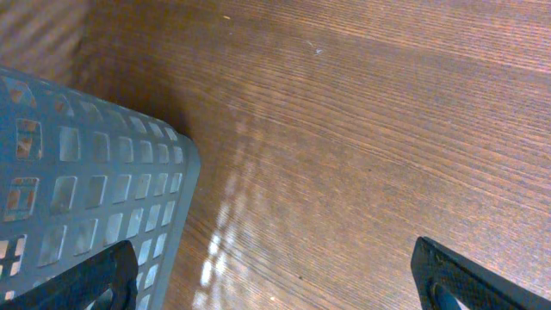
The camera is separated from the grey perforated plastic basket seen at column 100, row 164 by 201 mm.
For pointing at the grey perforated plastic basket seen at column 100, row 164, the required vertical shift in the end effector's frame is down.
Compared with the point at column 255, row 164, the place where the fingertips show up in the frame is lower.
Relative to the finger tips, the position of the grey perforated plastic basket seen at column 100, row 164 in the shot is higher.
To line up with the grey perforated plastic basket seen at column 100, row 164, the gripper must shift left.
